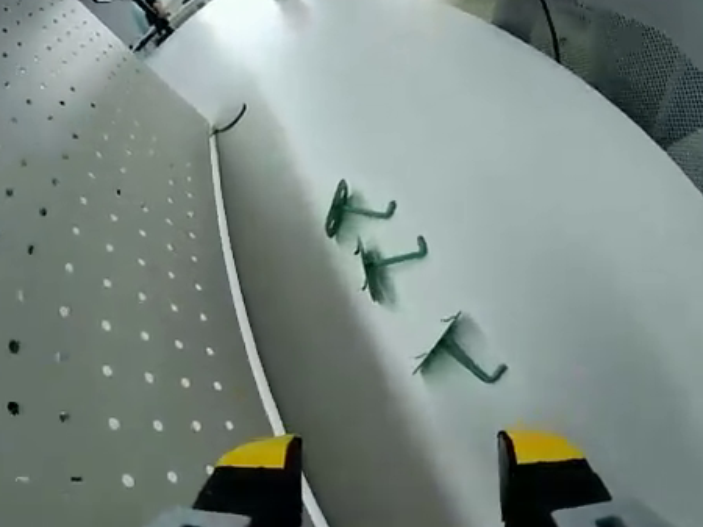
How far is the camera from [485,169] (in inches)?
8.43

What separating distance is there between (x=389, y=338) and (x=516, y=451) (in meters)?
0.13

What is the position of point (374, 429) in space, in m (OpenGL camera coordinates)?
(0.012, -0.101, -0.184)

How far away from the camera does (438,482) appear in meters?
0.15

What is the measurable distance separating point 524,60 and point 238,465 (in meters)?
0.36

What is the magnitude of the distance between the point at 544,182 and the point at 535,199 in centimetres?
1.6

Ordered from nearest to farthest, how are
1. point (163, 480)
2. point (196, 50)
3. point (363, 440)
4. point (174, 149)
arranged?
point (163, 480) < point (363, 440) < point (174, 149) < point (196, 50)

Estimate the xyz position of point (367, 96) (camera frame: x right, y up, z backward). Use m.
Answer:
(0.012, 0.165, -0.297)

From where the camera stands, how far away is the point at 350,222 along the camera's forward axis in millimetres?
246

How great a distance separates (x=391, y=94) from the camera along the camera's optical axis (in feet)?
0.93

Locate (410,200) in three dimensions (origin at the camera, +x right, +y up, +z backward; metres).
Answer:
(0.041, 0.045, -0.231)

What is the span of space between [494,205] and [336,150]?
14.8 cm

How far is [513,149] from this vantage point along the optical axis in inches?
8.28

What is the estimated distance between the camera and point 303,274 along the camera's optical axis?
0.25m

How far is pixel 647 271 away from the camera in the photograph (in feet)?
0.46

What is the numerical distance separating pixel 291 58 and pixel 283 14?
10.10 inches

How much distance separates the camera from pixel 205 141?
36.7 cm

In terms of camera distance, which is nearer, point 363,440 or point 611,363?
point 611,363

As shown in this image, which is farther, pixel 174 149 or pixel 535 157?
pixel 174 149

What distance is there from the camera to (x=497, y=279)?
18.4cm

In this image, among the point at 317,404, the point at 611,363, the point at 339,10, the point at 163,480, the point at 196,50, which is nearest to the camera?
the point at 163,480

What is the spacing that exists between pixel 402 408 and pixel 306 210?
17.0cm

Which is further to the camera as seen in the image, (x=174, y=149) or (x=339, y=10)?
(x=339, y=10)
